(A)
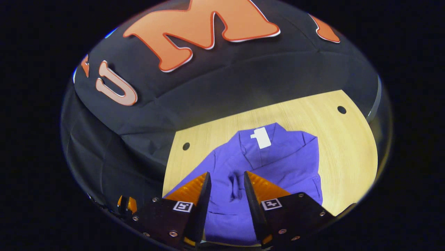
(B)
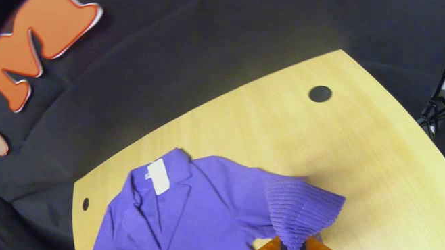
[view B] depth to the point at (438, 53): 0.37 metres
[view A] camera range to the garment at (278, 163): 0.34 metres
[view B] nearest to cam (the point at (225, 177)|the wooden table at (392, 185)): the wooden table at (392, 185)
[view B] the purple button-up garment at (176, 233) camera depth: 0.38 metres
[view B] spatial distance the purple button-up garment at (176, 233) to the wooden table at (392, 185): 0.42 metres
